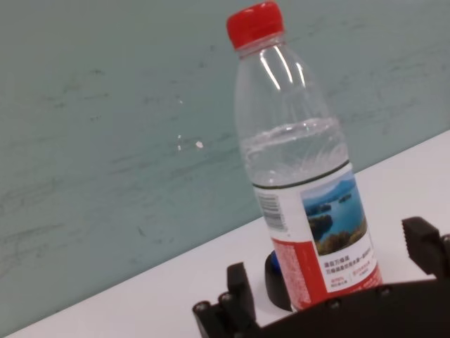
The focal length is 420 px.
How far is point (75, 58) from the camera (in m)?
0.470
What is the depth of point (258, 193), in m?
0.261
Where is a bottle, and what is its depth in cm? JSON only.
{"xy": [294, 153], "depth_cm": 23.7}
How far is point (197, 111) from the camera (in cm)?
53.4
